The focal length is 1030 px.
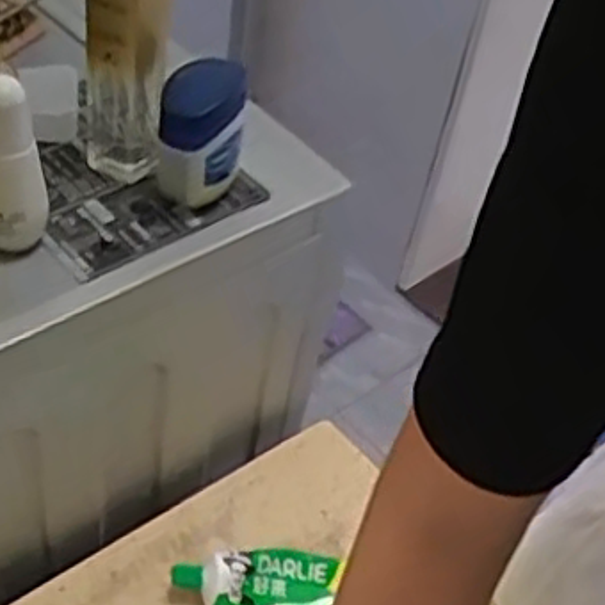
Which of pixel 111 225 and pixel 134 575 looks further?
pixel 134 575

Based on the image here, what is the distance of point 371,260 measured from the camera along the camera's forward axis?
1924 mm

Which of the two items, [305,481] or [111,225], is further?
[305,481]

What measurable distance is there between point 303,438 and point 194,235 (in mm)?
246

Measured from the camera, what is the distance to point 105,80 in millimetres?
645

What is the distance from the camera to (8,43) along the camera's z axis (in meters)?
0.767

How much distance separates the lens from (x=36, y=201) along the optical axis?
23.69 inches

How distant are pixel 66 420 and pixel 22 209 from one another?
0.144 meters

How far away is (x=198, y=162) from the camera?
2.092 ft

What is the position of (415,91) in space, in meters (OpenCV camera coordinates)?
(0.205, -0.392, 2.000)

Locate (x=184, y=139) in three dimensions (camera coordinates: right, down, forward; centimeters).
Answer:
(-7.1, -9.6, 61.2)

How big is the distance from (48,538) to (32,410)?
0.145 metres

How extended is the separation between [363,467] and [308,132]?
3.813ft

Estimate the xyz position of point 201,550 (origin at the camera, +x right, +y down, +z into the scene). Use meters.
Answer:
(-0.074, 0.183, 0.750)

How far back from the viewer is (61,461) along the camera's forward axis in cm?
67.5

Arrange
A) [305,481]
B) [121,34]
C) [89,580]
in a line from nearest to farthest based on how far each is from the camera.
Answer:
[121,34]
[89,580]
[305,481]

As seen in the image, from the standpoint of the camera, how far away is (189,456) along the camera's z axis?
30.63 inches

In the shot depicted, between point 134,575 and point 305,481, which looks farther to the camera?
point 305,481

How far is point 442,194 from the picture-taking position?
5.973 feet

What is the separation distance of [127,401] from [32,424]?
7.9 centimetres

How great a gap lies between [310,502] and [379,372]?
3.539ft

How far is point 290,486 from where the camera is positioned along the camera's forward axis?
0.791 meters

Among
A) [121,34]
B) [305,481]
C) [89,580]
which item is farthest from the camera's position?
[305,481]
